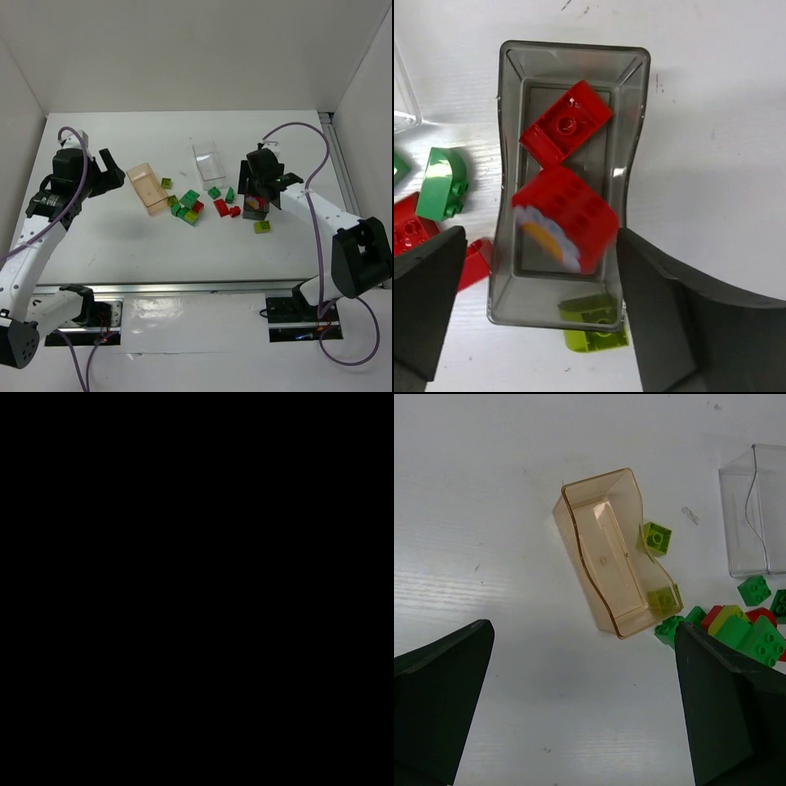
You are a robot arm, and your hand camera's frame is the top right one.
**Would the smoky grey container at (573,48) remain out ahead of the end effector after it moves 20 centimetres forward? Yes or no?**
No

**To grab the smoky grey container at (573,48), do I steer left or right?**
right

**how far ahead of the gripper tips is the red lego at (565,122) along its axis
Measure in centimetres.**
9.0

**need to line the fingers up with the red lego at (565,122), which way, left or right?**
right

